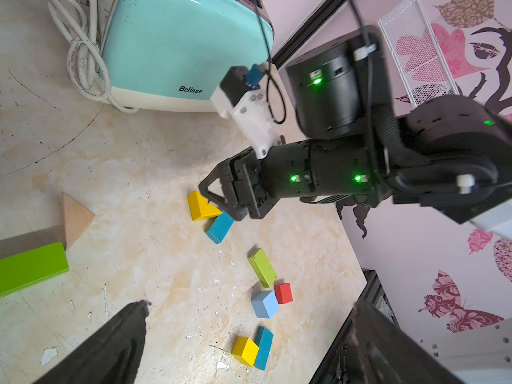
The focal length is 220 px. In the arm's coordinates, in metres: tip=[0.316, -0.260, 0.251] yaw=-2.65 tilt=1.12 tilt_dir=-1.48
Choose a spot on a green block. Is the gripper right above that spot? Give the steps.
Green block: at (7, 275)
Going straight down, the gripper lands at: (118, 318)
Offset right in the picture ≈ -0.103 m
Offset up in the picture ≈ 0.029 m
Picture right, in the arm's axes = (cos(yaw), sin(yaw)) = (cos(-2.65), sin(-2.65)) = (-0.882, -0.472)
Picture up, in the arm's axes = (-sin(yaw), cos(yaw)) = (0.472, -0.882)
Move = offset right × picture right + offset up × picture up = -0.103 × (-0.882, -0.472) + 0.029 × (0.472, -0.882) = (0.105, 0.023) m
New position = tip + move = (0.316, -0.260) + (0.105, 0.023) = (0.421, -0.237) m
Length of the move = √(0.105² + 0.023²) = 0.107 m
Lined up (within 0.02 m)? 0.107 ≥ 0.02, so no
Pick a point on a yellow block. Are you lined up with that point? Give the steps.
Yellow block: at (246, 349)
Going straight down, the gripper lands at: (118, 318)
Offset right in the picture ≈ 0.174 m
Offset up in the picture ≈ -0.038 m
Picture right, in the arm's axes = (cos(yaw), sin(yaw)) = (cos(-2.65), sin(-2.65)) = (-0.882, -0.472)
Picture up, in the arm's axes = (-sin(yaw), cos(yaw)) = (0.472, -0.882)
Move = offset right × picture right + offset up × picture up = 0.174 × (-0.882, -0.472) + (-0.038) × (0.472, -0.882) = (-0.171, -0.049) m
New position = tip + move = (0.316, -0.260) + (-0.171, -0.049) = (0.145, -0.309) m
Length of the move = √((-0.171)² + (-0.049)²) = 0.178 m
Lined up (within 0.02 m)? 0.178 ≥ 0.02, so no
